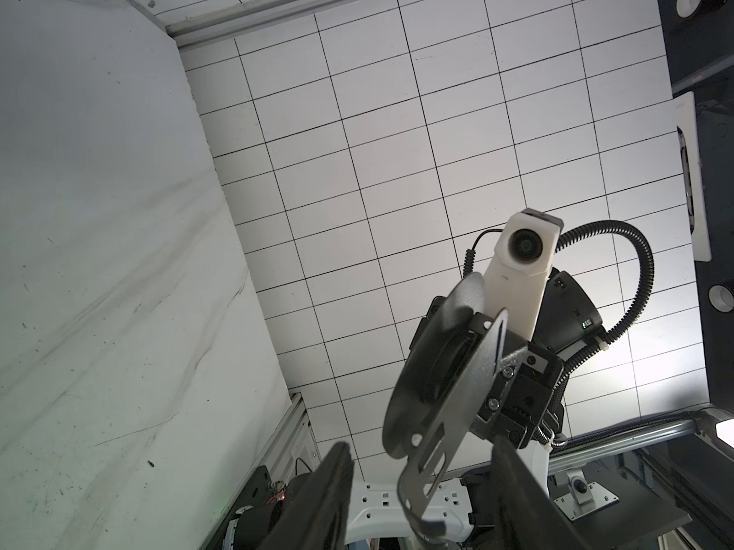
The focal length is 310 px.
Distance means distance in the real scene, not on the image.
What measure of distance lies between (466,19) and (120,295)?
0.72 m

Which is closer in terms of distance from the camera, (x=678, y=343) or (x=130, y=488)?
(x=130, y=488)

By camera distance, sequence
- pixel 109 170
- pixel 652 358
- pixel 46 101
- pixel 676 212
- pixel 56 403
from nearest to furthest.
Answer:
pixel 56 403 < pixel 46 101 < pixel 109 170 < pixel 676 212 < pixel 652 358

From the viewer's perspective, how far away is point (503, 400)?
19.1 centimetres

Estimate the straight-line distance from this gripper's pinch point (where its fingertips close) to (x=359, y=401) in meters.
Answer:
0.67

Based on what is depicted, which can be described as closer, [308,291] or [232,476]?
[232,476]

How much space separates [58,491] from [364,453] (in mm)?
558

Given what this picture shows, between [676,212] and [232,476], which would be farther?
[676,212]

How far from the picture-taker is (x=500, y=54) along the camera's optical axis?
0.60 metres

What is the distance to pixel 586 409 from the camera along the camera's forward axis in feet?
2.16

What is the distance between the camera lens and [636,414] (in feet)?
2.11

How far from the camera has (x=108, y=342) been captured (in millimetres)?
367

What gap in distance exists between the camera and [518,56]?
59.2cm

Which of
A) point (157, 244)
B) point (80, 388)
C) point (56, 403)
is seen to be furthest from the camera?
point (157, 244)

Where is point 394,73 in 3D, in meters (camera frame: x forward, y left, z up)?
(0.625, -0.061, 0.382)

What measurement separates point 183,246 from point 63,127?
0.17 m

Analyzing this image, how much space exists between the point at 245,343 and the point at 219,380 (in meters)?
0.10

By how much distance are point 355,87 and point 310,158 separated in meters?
0.16

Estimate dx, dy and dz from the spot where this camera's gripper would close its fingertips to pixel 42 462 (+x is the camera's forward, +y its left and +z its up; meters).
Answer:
(0.196, 0.272, -0.091)

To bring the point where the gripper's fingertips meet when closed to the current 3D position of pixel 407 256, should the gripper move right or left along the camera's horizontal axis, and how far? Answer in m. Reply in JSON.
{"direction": "right", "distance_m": 0.080}

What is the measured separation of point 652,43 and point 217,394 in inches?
39.60

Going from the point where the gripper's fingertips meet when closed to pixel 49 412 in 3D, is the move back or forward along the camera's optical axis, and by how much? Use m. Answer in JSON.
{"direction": "forward", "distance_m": 0.210}

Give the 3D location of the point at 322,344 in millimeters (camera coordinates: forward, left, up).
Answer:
(715, 92, -148)

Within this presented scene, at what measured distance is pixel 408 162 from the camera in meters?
0.64

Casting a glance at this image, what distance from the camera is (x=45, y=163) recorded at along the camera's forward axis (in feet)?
1.16

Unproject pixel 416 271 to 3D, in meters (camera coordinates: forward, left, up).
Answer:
(0.669, -0.114, 0.008)

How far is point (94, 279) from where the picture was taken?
369 mm
